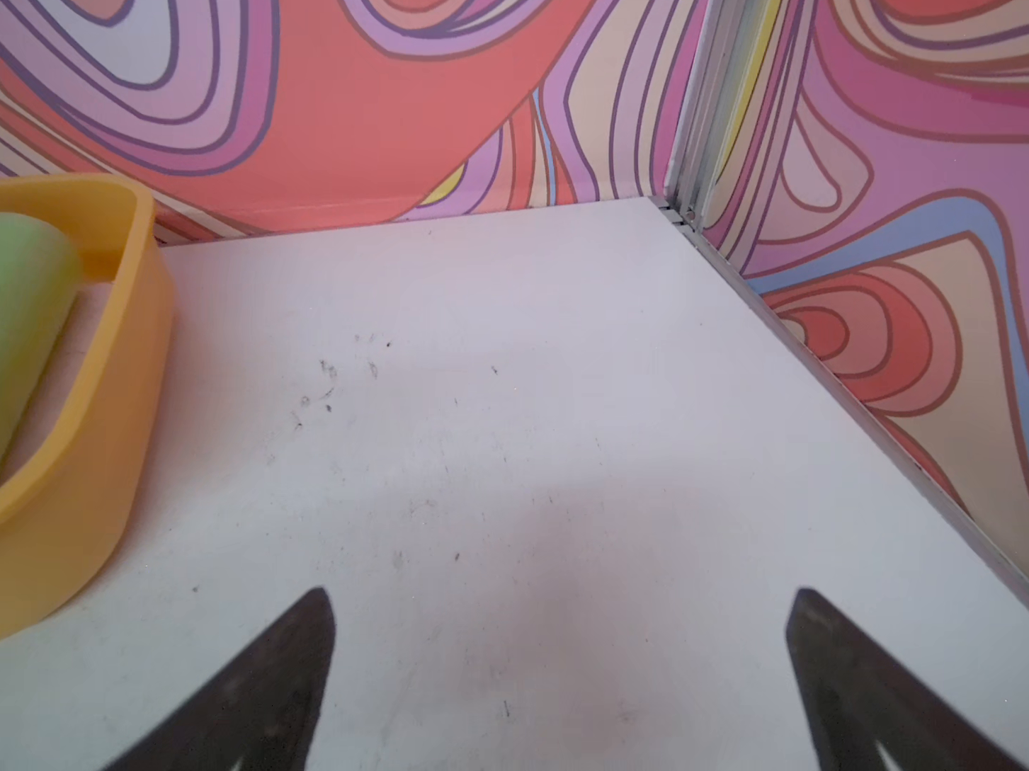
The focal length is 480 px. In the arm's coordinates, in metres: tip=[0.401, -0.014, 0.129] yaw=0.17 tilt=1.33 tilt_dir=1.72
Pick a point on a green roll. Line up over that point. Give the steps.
Green roll: at (3, 265)
Spot straight below the gripper: (532, 760)
Offset right in the picture ≈ -0.232 m
Offset up in the picture ≈ 0.131 m
Picture right, in the arm's axes = (cos(yaw), sin(yaw)) = (cos(0.17), sin(0.17)) = (0.986, 0.169)
Picture up, in the arm's axes = (-sin(yaw), cos(yaw)) = (-0.169, 0.986)
Move = offset right × picture right + offset up × picture up = -0.232 × (0.986, 0.169) + 0.131 × (-0.169, 0.986) = (-0.251, 0.090) m
Goal = tip + move = (0.401, -0.014) + (-0.251, 0.090) = (0.150, 0.076) m
Distance to move = √((-0.251)² + 0.090²) = 0.267 m
Lined up to begin with (within 0.02 m)? 0.267 ≥ 0.02, so no
